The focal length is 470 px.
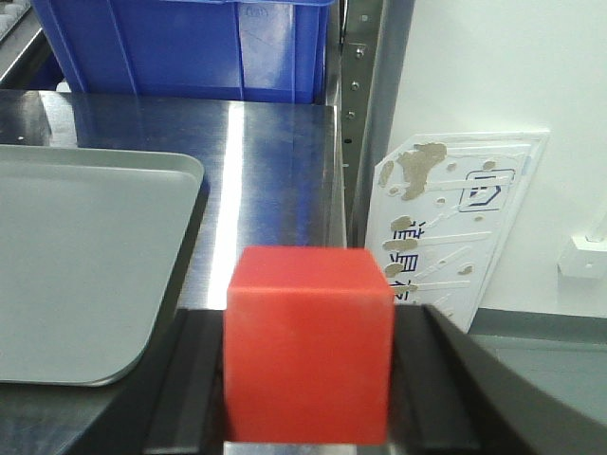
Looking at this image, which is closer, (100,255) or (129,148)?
(100,255)

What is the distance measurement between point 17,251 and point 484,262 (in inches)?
36.21

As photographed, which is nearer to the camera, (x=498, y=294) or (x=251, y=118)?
(x=251, y=118)

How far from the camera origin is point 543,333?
1237 millimetres

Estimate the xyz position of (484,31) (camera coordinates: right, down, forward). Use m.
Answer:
(0.274, -0.274, 0.721)

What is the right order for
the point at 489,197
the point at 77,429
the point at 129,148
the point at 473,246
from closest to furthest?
the point at 77,429 → the point at 129,148 → the point at 489,197 → the point at 473,246

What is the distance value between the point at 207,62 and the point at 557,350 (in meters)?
1.18

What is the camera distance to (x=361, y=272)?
0.10 metres

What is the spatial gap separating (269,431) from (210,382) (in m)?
0.02

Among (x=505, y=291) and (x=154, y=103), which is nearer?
(x=154, y=103)

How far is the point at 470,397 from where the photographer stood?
8.0 cm

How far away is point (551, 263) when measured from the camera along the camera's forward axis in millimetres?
1071

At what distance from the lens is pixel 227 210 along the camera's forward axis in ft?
1.38

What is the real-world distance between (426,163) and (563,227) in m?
0.37

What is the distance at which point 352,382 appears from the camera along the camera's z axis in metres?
0.09

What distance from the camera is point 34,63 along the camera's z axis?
25.96 inches

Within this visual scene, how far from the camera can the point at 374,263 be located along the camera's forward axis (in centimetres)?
10.9

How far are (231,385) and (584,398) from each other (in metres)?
1.34

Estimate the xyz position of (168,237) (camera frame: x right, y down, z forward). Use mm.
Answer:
(-111, 21, 384)

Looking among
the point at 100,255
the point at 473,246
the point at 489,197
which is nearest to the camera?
the point at 100,255

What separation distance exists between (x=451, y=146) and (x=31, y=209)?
2.211 feet

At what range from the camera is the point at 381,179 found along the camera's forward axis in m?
0.87

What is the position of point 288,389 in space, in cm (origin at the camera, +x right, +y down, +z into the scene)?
(-0.3, 3.5, 9.3)
